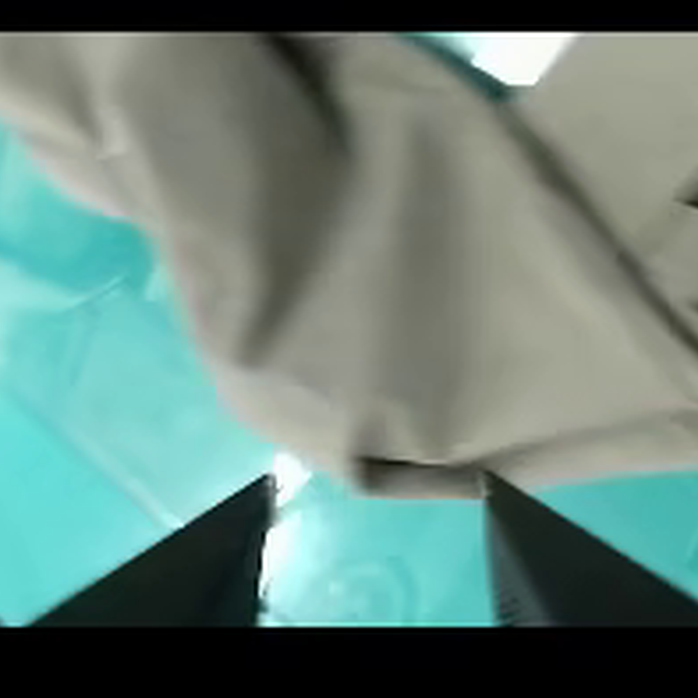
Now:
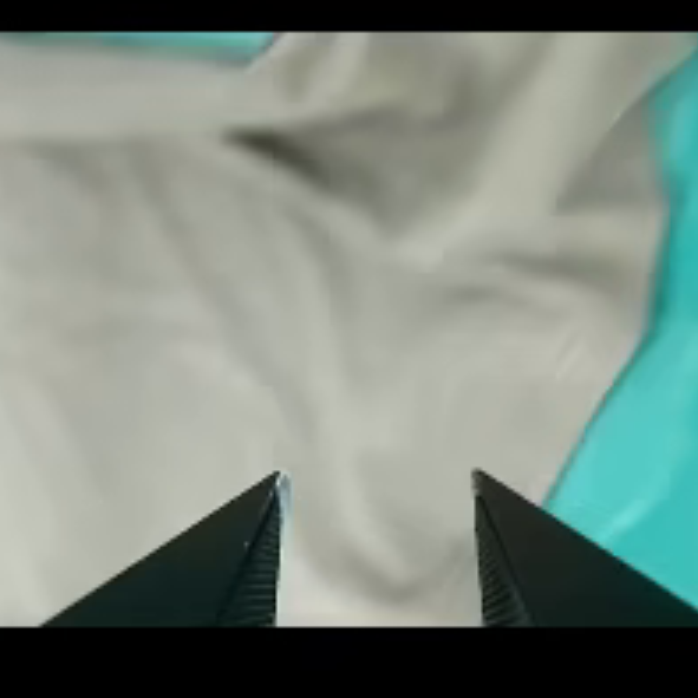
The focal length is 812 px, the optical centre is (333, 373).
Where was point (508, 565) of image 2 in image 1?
on the gripper
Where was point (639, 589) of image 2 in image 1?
on the gripper
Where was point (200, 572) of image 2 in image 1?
on the gripper
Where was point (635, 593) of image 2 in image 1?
on the gripper
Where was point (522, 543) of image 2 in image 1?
on the gripper
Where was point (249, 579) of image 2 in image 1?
on the gripper
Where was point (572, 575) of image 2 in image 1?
on the gripper
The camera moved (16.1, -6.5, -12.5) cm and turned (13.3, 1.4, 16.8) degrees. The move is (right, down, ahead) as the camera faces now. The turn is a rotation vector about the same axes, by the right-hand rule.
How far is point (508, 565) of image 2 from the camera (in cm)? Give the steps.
In image 1: it moves with the camera, so can't triangulate
Depth ~ 14.2 cm
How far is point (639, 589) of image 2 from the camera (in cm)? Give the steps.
In image 1: it moves with the camera, so can't triangulate
Depth ~ 11.7 cm
